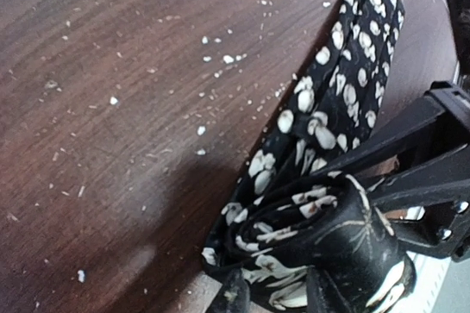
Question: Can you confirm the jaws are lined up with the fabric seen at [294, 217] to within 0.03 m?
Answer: Yes.

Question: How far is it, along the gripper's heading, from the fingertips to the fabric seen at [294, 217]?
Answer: 1.7 cm.

